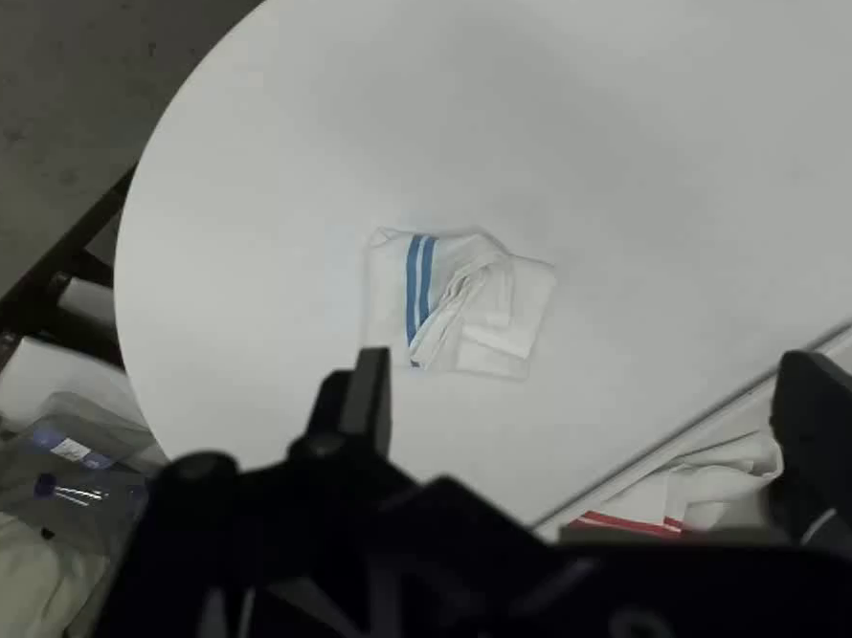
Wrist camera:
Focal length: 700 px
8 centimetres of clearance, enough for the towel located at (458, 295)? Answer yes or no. no
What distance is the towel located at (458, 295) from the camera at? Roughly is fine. approximately 69 centimetres
